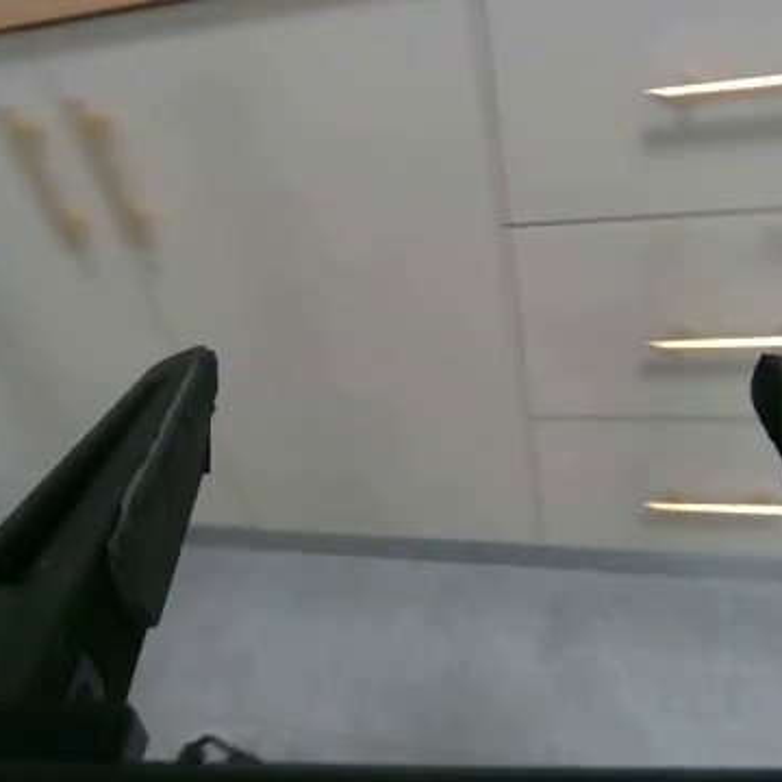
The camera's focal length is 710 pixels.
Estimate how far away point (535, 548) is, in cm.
99.8
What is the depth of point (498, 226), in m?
0.664
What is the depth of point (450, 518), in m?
0.965
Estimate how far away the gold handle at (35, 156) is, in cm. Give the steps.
Actual span ≈ 15.2 cm
Edge pixels: (11, 107), (82, 249)
Apparent span = √((82 - 11)² + (249 - 107)²) = 159 px
Depth = focal length × actual span / apparent span = 710 × 15.2 / 159 = 67.9 cm
